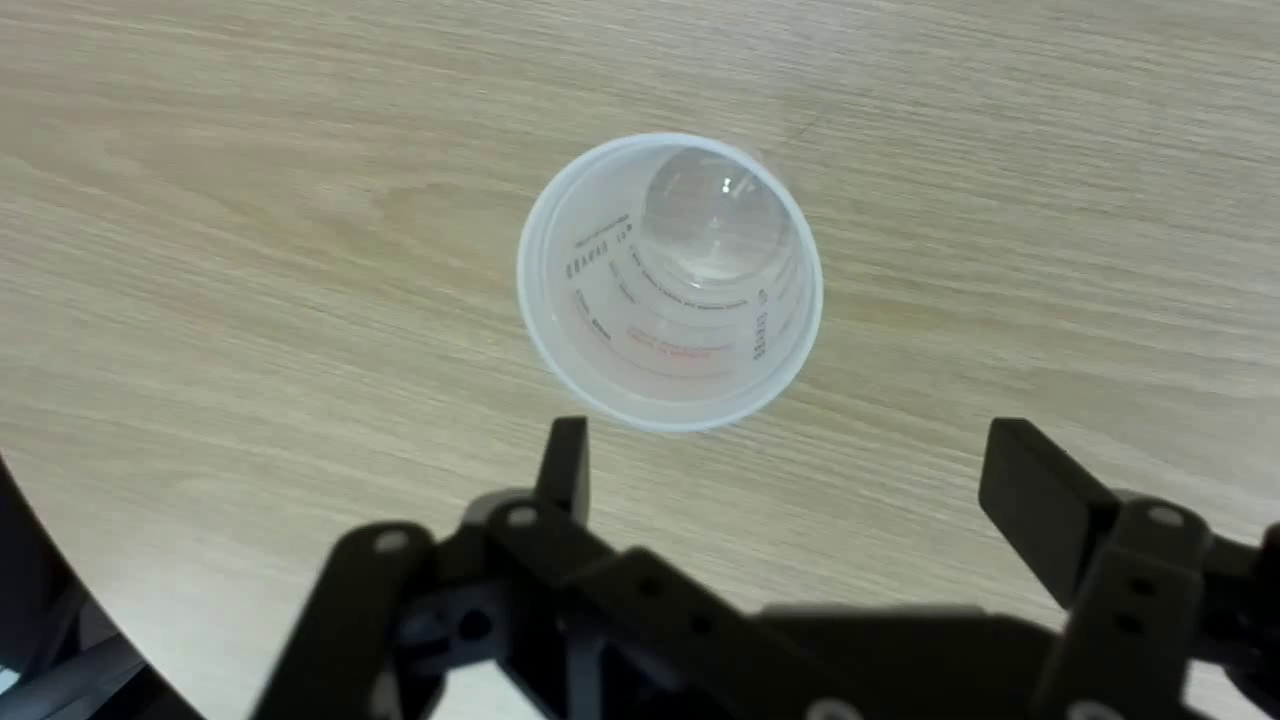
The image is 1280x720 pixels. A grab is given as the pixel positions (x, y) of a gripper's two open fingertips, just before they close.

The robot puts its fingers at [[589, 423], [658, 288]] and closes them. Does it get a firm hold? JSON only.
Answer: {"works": true}

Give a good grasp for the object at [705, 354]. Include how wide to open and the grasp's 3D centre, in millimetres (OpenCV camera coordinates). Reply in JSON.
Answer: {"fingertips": [[608, 62], [686, 212]], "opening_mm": 49, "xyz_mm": [1, -67, 221]}

